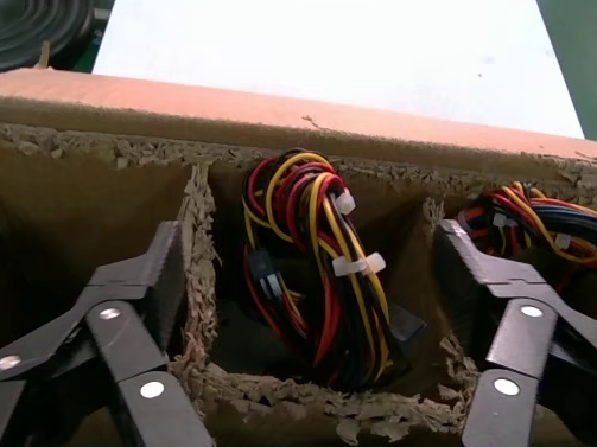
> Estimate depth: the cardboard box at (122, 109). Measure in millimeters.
179
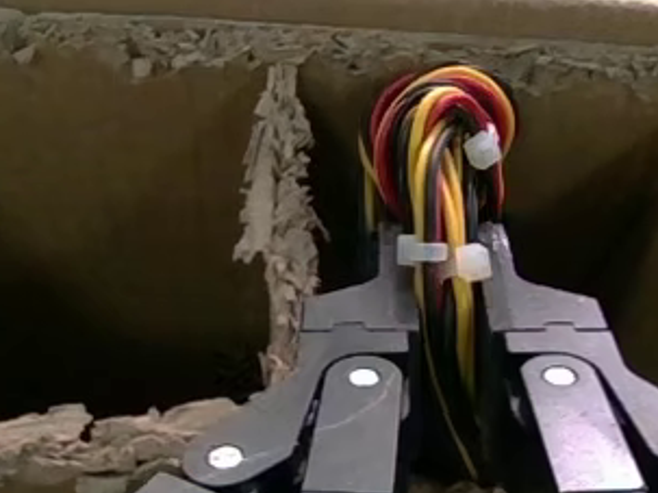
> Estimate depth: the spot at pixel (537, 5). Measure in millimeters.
190
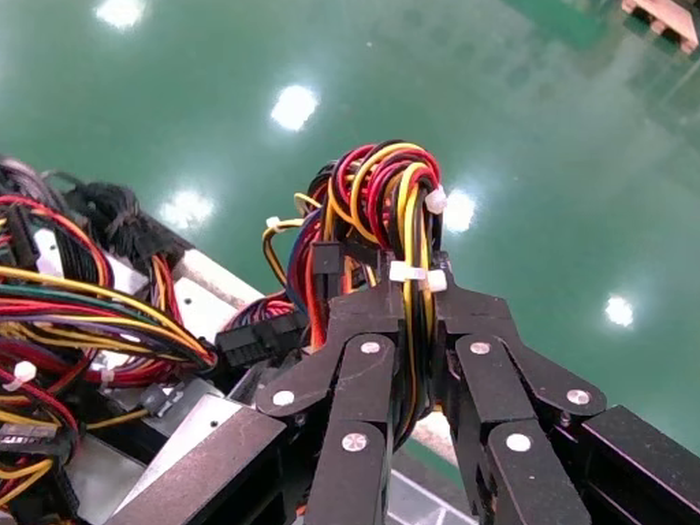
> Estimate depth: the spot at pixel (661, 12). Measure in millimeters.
4854
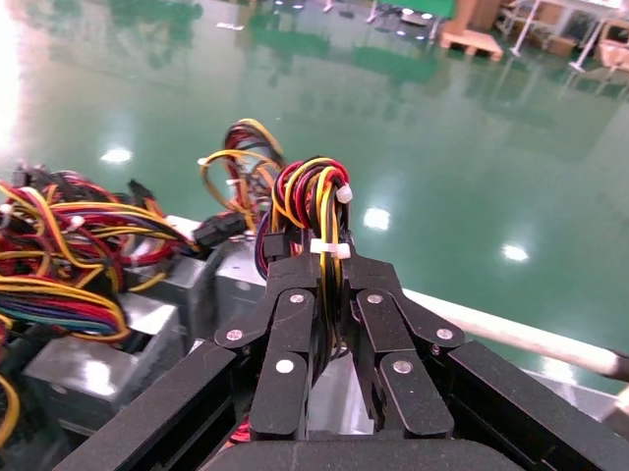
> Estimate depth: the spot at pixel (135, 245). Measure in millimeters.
339
